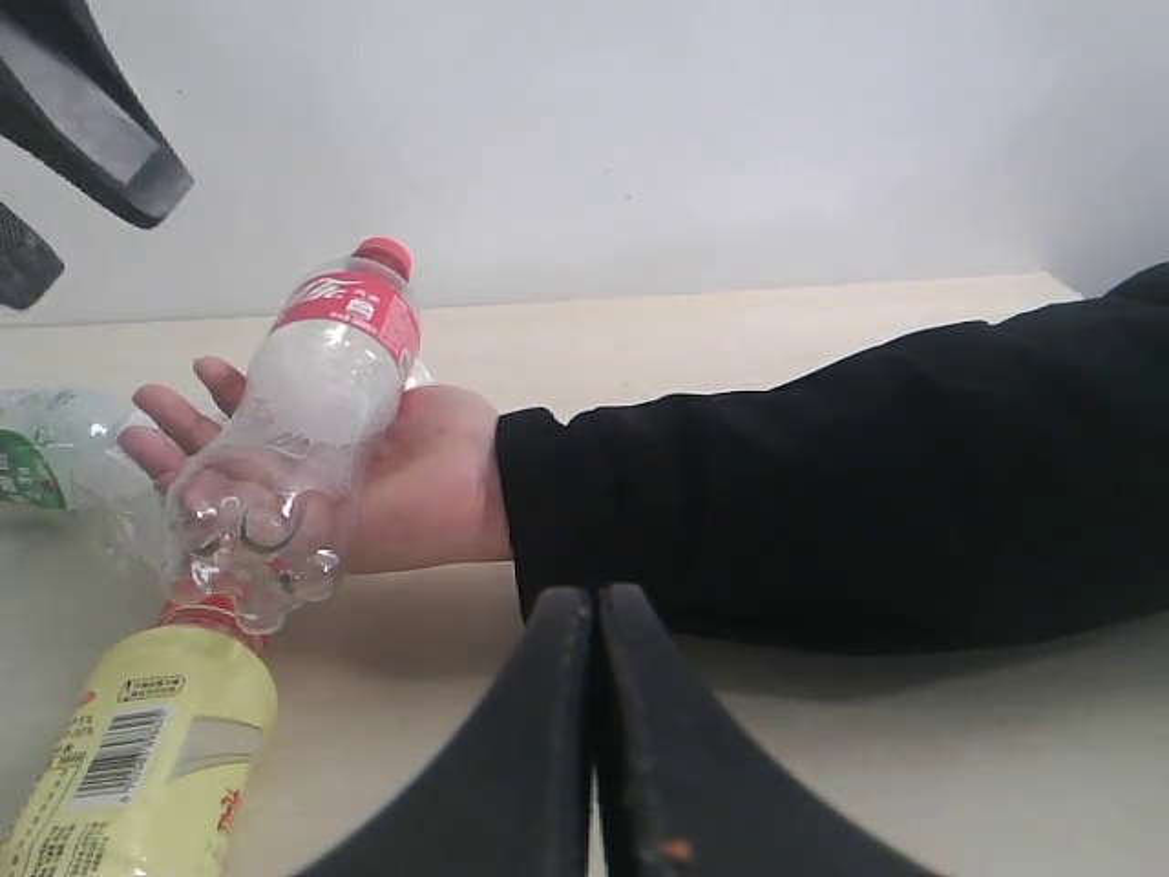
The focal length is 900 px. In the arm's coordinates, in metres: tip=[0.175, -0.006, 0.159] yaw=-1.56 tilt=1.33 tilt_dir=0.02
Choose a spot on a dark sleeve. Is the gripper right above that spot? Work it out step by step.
Dark sleeve: pixel (956, 488)
Going straight down, the gripper lands: below the image
Error right in the image ≈ 0.122 m
Error up in the image ≈ 0.151 m
Image right, in the arm's axes = (cos(yaw), sin(yaw)) = (cos(-1.56), sin(-1.56)) = (0.011, -1.000)
Image up, in the arm's axes = (-sin(yaw), cos(yaw)) = (1.000, 0.011)
Move = error right × image right + error up × image up = 0.122 × (0.011, -1.000) + 0.151 × (1.000, 0.011) = (0.152, -0.120) m
Target = tip + move = (0.175, -0.006) + (0.152, -0.120) = (0.327, -0.126) m
Length of the move = √(0.152² + (-0.120)²) = 0.194 m
Lined up (within 0.02 m)? 0.194 ≥ 0.02, so no
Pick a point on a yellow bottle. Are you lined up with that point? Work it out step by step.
Yellow bottle: pixel (136, 795)
Going straight down, the gripper lands: below the image
Error right in the image ≈ -0.126 m
Error up in the image ≈ 0.068 m
Image right, in the arm's axes = (cos(yaw), sin(yaw)) = (cos(-1.56), sin(-1.56)) = (0.011, -1.000)
Image up, in the arm's axes = (-sin(yaw), cos(yaw)) = (1.000, 0.011)
Move = error right × image right + error up × image up = -0.126 × (0.011, -1.000) + 0.068 × (1.000, 0.011) = (0.067, 0.127) m
Target = tip + move = (0.175, -0.006) + (0.067, 0.127) = (0.242, 0.121) m
Length of the move = √(0.067² + 0.127²) = 0.144 m
Lined up (within 0.02 m)? 0.144 ≥ 0.02, so no
